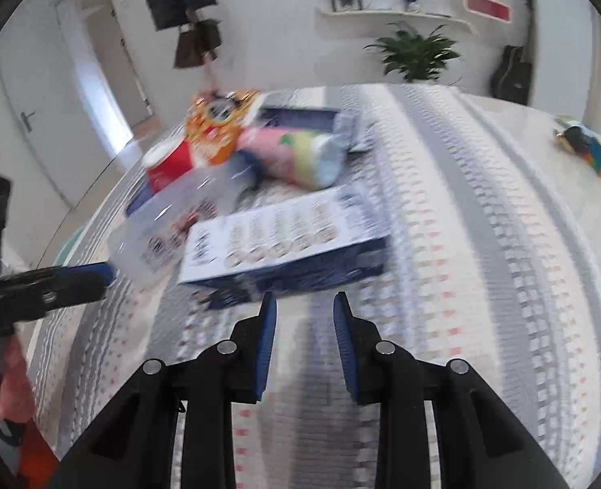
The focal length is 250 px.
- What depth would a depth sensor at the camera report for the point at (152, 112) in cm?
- 268.0 cm, roughly.
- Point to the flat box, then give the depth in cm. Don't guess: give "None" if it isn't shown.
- (283, 241), 15.8 cm
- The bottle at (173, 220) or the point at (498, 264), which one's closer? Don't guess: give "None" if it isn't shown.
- That would be the point at (498, 264).
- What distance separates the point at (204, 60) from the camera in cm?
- About 111.0 cm from the camera.
